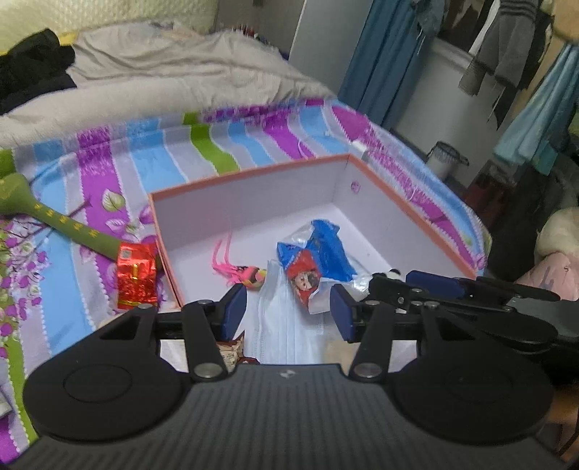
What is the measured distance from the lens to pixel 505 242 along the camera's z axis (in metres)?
1.251

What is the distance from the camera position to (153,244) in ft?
1.150

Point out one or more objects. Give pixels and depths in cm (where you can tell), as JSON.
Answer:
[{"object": "red foil packet", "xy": [136, 275], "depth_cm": 31.4}, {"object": "orange-rimmed white box", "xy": [250, 172], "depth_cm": 36.4}, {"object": "green stick-shaped toy", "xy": [62, 221], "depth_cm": 32.3}, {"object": "grey duvet", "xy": [163, 76]}, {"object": "pink toy", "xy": [246, 275], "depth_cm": 36.0}, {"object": "red-brown snack packet", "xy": [232, 353]}]

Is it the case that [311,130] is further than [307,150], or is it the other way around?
[311,130]

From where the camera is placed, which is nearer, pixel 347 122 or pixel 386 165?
pixel 386 165

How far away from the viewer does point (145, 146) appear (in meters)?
0.500

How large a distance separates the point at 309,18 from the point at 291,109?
1.379 meters

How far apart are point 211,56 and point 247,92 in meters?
0.252

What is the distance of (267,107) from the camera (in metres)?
0.691

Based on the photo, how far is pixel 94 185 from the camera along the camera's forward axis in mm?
407

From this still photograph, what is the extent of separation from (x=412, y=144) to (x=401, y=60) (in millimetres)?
762

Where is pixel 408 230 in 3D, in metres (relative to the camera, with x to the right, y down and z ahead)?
(0.185, 0.004, 0.395)

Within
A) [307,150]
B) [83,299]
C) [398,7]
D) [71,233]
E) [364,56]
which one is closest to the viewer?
[83,299]

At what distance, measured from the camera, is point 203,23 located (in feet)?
4.616

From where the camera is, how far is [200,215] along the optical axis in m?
0.363

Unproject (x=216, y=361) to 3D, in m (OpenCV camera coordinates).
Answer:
(-0.019, 0.034, 0.062)

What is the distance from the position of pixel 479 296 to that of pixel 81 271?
1.552 ft

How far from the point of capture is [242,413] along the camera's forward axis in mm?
44
